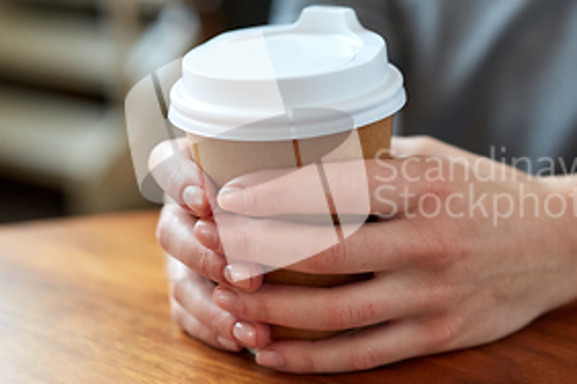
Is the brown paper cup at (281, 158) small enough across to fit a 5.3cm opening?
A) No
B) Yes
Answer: A)
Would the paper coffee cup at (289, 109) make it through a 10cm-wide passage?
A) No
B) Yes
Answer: B)
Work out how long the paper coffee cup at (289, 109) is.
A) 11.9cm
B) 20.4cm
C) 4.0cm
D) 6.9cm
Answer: A)
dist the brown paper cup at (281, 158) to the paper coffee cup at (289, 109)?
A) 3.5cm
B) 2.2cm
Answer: B)
